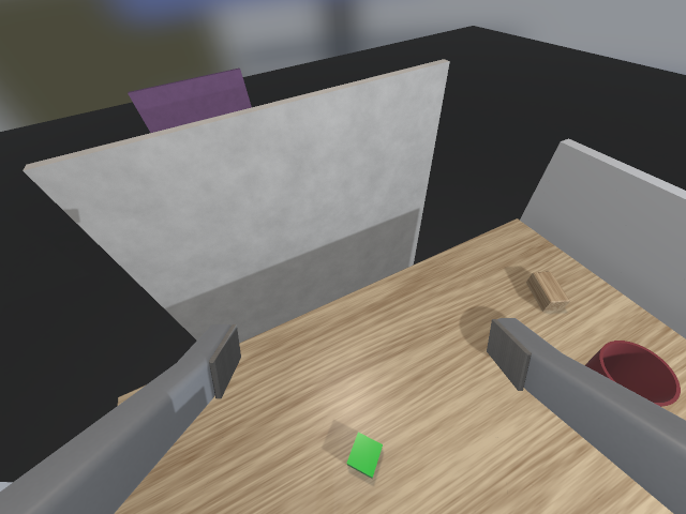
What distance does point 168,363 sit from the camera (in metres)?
1.300

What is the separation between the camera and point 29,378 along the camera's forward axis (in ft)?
4.262

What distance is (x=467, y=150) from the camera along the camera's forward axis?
2292 millimetres

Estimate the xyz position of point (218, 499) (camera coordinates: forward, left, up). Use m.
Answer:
(0.331, 0.143, -0.278)

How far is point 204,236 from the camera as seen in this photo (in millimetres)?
636

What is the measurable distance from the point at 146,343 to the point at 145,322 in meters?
0.123

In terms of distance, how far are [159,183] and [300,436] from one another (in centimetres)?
48.2

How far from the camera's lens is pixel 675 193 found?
393mm

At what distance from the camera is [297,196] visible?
2.214ft

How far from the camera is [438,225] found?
5.774 feet

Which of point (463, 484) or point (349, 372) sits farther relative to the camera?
point (349, 372)

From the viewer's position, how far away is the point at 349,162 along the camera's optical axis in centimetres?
67.6

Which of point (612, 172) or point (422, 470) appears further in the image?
point (612, 172)

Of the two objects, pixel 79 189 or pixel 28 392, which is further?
pixel 28 392

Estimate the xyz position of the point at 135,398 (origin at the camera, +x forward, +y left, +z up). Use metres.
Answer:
(0.071, 0.051, -0.035)

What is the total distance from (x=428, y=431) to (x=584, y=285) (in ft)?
1.189

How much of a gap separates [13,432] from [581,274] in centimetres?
196.8
